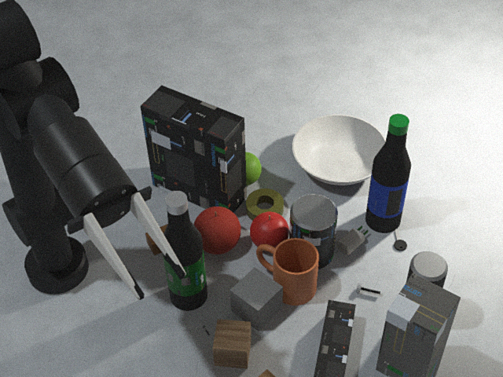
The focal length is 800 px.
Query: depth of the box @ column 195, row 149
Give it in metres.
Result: I'd say 1.28 metres.
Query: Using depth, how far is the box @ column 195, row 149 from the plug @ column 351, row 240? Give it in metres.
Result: Roughly 0.30 metres in a straight line.
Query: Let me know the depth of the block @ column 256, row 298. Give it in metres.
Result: Close to 1.19 metres.
